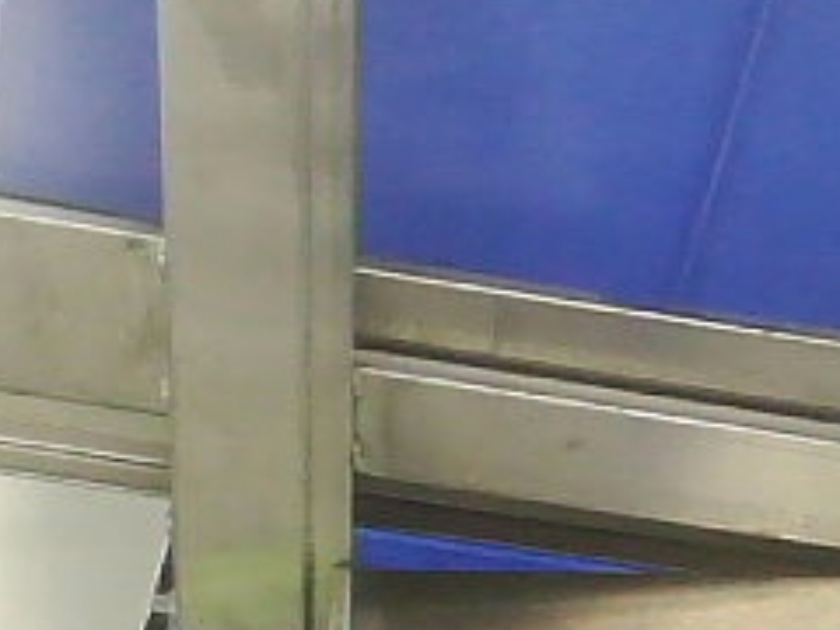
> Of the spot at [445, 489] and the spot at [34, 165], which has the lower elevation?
the spot at [445, 489]
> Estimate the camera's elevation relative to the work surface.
about 205 millimetres
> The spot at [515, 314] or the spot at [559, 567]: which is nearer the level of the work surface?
the spot at [559, 567]
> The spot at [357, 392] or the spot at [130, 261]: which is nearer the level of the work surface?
the spot at [357, 392]
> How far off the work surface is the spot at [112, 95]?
about 164 millimetres
